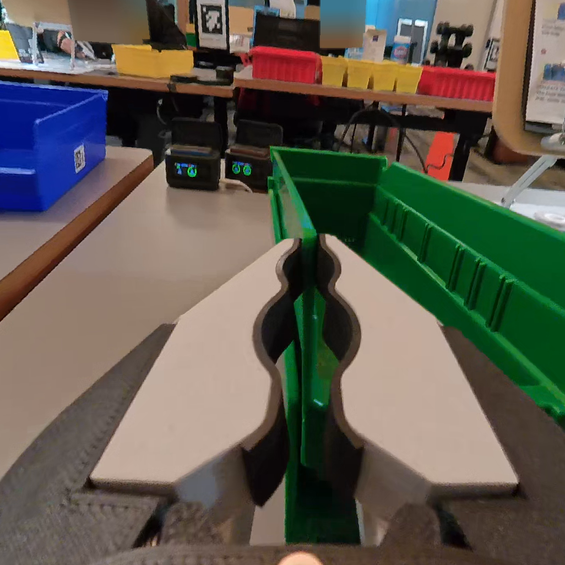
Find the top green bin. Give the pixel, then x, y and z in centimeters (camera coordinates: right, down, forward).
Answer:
[455, 266], at (8.6, -0.8, 21.3)

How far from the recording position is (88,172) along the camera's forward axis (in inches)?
26.53

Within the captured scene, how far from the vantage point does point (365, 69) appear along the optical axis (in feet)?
5.796

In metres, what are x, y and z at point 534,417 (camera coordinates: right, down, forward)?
(0.043, 0.023, 0.072)

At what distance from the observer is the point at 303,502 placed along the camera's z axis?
165 millimetres

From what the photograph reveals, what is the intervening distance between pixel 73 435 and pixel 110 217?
516 millimetres

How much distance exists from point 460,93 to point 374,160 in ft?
5.943

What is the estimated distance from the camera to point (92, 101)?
2.113 feet

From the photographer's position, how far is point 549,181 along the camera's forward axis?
12.892ft

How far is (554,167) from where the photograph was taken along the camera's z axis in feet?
14.640

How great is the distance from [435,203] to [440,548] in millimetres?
220

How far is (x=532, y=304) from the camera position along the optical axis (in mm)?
160

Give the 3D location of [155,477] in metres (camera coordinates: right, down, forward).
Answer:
(-0.018, 0.029, 0.067)

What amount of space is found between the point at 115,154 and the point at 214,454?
0.806 meters

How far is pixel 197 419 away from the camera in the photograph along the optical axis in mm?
75
